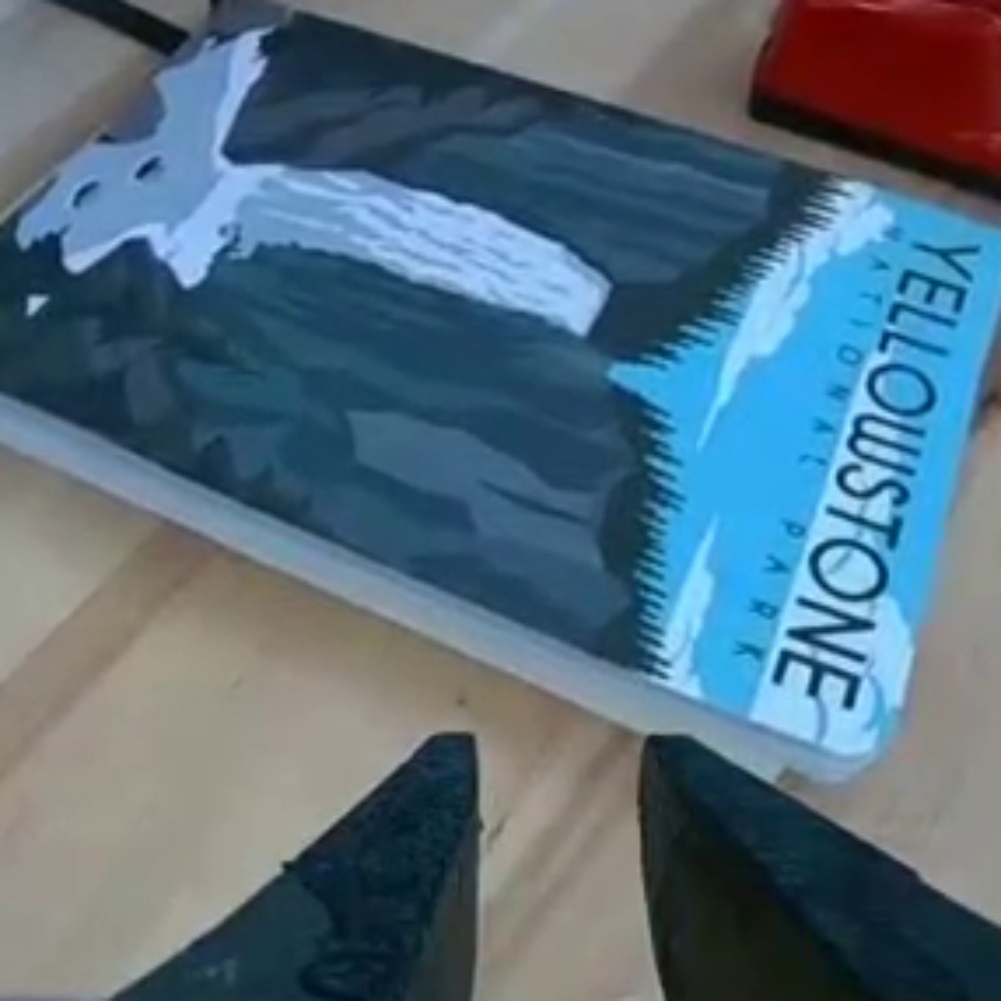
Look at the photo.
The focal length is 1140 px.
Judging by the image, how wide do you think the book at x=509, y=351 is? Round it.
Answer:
21cm wide.
